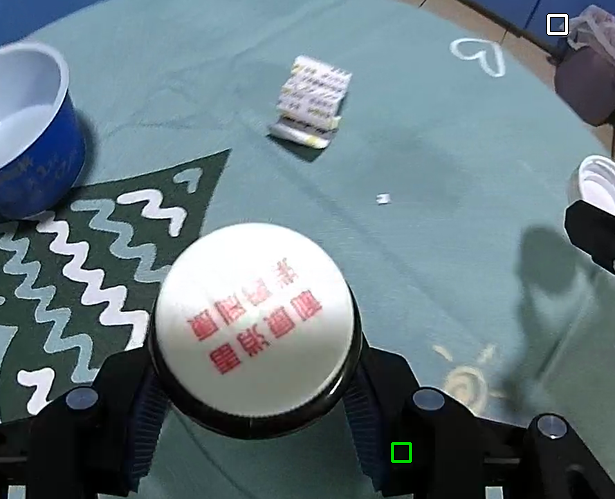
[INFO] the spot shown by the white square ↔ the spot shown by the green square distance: 1551 mm.
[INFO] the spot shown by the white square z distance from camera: 1116 mm.
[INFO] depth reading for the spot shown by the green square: 70 mm.
